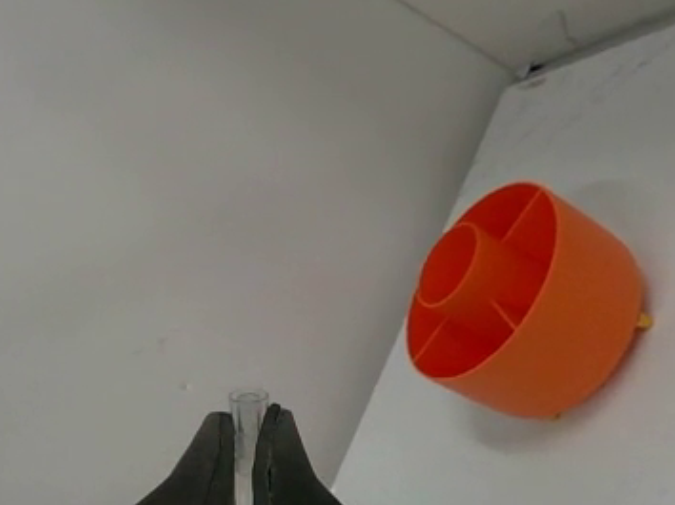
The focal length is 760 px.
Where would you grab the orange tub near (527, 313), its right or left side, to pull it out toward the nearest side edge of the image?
right
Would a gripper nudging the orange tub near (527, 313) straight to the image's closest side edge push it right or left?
right
